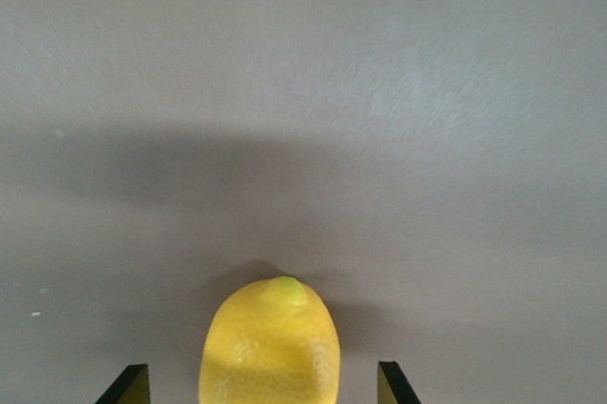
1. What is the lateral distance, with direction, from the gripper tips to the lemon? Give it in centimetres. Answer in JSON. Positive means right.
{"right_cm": 0.3}
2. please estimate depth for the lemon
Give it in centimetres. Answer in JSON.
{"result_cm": 15.2}
